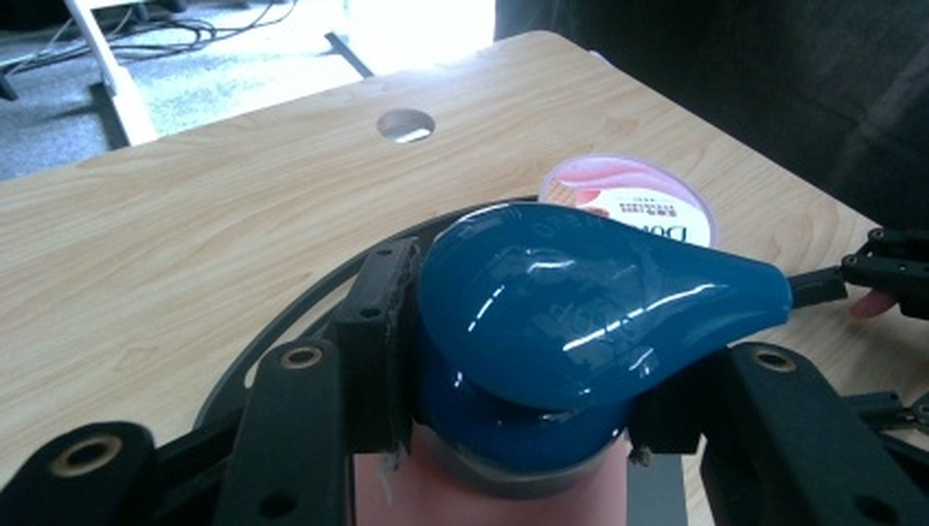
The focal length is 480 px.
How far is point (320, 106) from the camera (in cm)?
42.1
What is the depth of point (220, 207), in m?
0.333
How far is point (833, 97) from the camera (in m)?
1.015
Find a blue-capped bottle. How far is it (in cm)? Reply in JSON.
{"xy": [548, 318], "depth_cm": 6.8}
